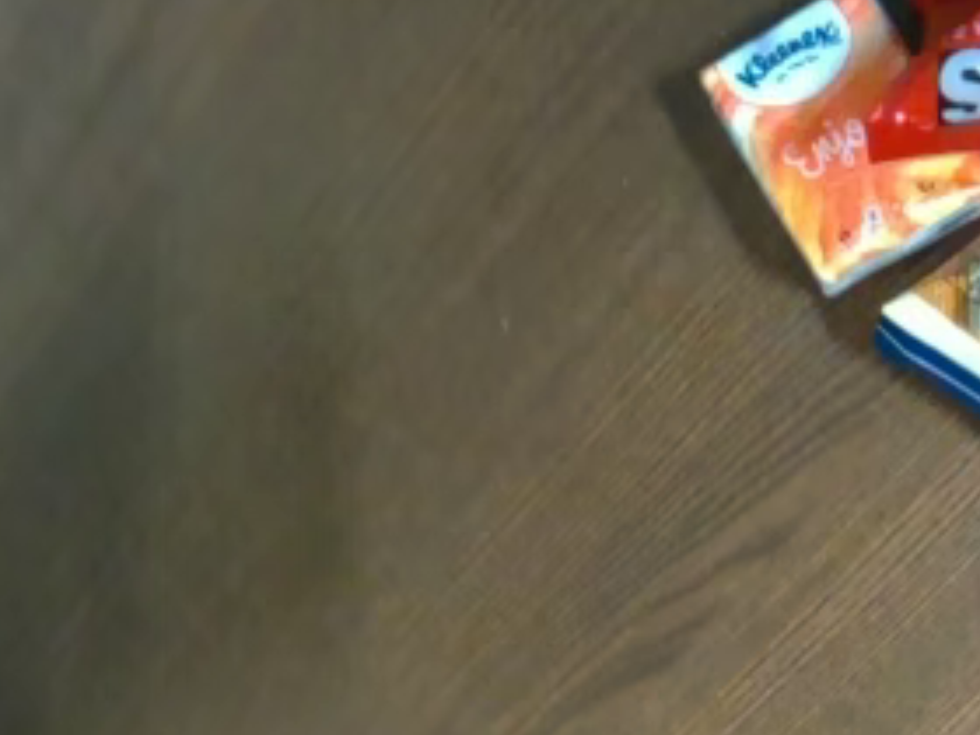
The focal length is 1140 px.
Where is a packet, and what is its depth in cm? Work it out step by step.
Position in the image: (796, 85)
Endpoints: (781, 21), (915, 242)
Size in the image = √((915 − 781)² + (242 − 21)²) = 258 px
True size ≈ 7.4 cm
Distance from the camera = focal length × true size / size in the image = 1140 × 7.4 / 258 = 32.7 cm
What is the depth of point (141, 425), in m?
0.448
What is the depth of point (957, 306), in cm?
30.0
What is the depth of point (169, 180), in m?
0.449
